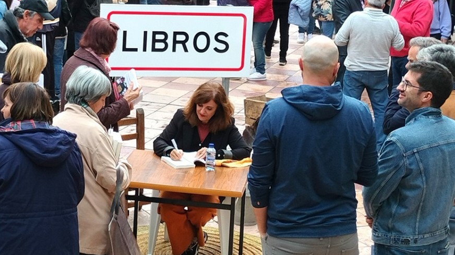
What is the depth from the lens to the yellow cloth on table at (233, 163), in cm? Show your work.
Edges: (215, 164), (251, 161)
True size across the view ≈ 22.5 cm
Size in the image = sqrt((251 - 215)^2 + (164 - 161)^2) = 36 px
Focal length ≈ 870 px
Distance = focal length * true size / size in the image = 870 * 22.5 / 36 = 543.8 cm
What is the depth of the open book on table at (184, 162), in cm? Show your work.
Edges: (166, 163), (203, 160)
True size across the view ≈ 23.0 cm
Size in the image = sqrt((203 - 166)^2 + (163 - 160)^2) = 37 px
Distance = focal length * true size / size in the image = 870 * 23.0 / 37 = 540.8 cm
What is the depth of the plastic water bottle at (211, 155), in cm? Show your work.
Edges: (211, 143), (209, 170)
True size across the view ≈ 16.7 cm
Size in the image = sqrt((211 - 209)^2 + (170 - 143)^2) = 27 px
Distance = focal length * true size / size in the image = 870 * 16.7 / 27 = 538.1 cm
